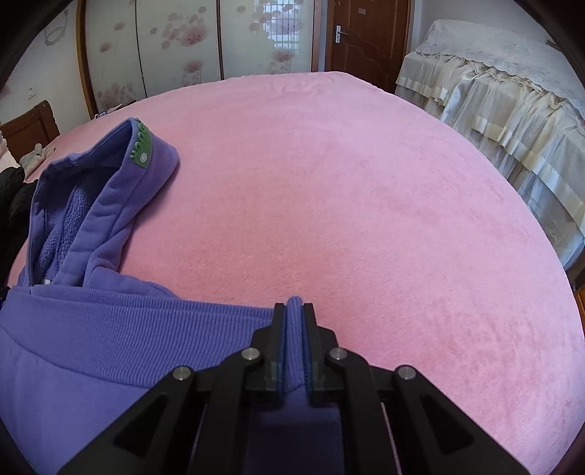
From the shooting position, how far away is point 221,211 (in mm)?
169

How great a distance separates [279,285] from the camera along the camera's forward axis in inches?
5.01

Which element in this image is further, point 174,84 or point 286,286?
point 174,84

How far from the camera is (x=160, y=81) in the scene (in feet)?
3.821

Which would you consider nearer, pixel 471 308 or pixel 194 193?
pixel 471 308

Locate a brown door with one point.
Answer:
[365, 33]

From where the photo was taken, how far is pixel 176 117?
0.390 metres

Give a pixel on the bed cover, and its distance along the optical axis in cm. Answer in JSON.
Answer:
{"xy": [347, 190], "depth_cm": 18.2}

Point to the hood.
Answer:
[98,204]

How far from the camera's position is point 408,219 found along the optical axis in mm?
160

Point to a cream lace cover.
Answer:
(512, 91)

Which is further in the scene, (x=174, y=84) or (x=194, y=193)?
(x=174, y=84)

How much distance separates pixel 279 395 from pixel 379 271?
97 millimetres

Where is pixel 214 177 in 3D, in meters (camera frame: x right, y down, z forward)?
(-0.077, -0.072, 0.201)

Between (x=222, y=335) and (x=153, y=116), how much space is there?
0.647 meters

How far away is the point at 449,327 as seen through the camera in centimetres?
10.4

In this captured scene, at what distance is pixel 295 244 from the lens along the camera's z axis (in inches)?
5.76

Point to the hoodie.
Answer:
[109,339]

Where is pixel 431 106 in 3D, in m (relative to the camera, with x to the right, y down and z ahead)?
(0.703, -0.733, 0.789)

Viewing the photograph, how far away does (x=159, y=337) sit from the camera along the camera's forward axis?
9.9 centimetres

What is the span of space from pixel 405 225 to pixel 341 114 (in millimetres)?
275

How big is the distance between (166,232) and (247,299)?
0.296 feet
